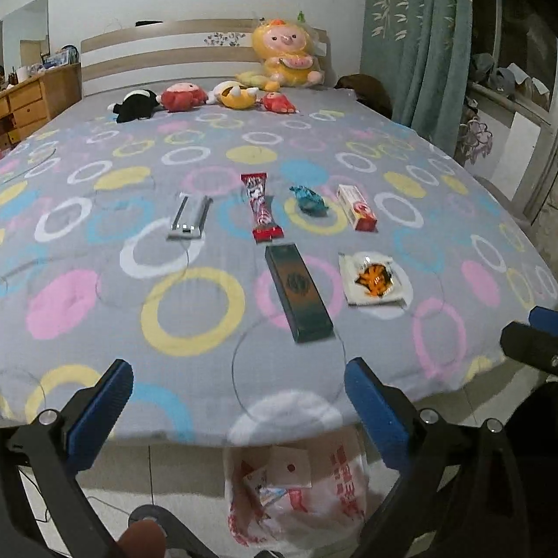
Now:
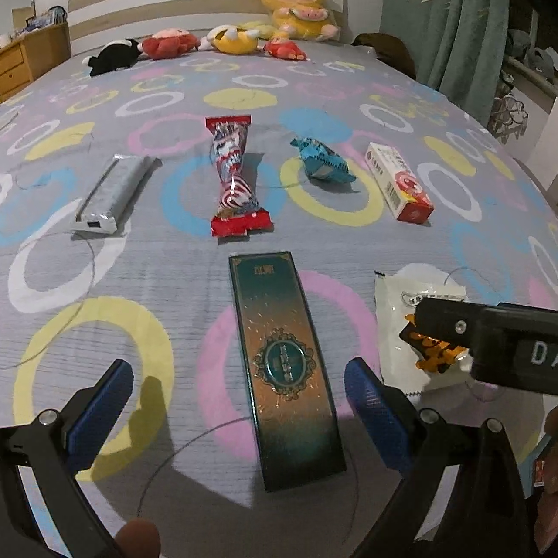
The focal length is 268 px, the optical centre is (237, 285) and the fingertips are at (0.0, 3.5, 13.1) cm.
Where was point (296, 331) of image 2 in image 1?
[301, 273]
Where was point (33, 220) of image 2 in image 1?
[127, 228]
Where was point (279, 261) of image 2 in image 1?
[290, 247]
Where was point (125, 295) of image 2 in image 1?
[211, 266]
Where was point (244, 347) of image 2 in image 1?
[279, 278]
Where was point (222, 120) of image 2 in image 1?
[251, 176]
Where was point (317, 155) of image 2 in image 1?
[305, 196]
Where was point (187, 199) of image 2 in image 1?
[234, 220]
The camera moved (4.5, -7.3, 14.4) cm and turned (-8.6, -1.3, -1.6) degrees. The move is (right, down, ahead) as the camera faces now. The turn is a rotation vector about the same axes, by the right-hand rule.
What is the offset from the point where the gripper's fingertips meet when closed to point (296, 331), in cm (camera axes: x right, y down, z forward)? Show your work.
Match in image 1: (301, 273)
Lens distortion: small
Without the rotation = (301, 273) rotated by (8.6, 1.3, 1.6) degrees = (310, 234)
Shift in y = 234 − 331 = -97 px
Pixels from centre = 234 − 285 = -51 px
Depth = (focal length × move down − pixels from centre × move ahead) ÷ shift = (268 × (-7.3) − (-51) × 14.4) ÷ (-97) = (-1956.4 − (-734.4)) ÷ (-97) = -1222 ÷ (-97) = 12.6 cm
Right of the camera = (x − centre x) × depth ÷ focal length = (296 − 237) × 12.6 ÷ 268 = 2.8 cm
Down from the camera = (y − centre y) × depth ÷ focal length = (331 − 285) × 12.6 ÷ 268 = 2.2 cm
From the fingertips = (right, down, depth) − fingertips = (2.8, 2.2, 12.6) − (0.0, 3.5, 13.1) = (2.8, -1.3, -0.5) cm
Between the fingers? maybe
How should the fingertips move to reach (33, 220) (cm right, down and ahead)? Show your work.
Match in image 1: (127, 228)
Lens distortion: too large to triangulate
Depth by eye ≈ 18.6 cm
Right of the camera ≈ -18.5 cm
Down from the camera ≈ -5.9 cm
From the fingertips = (right, down, depth) − fingertips = (-18.5, -5.9, 18.6) − (0.0, 3.5, 13.1) = (-18.5, -9.4, 5.5) cm
Between the fingers? no
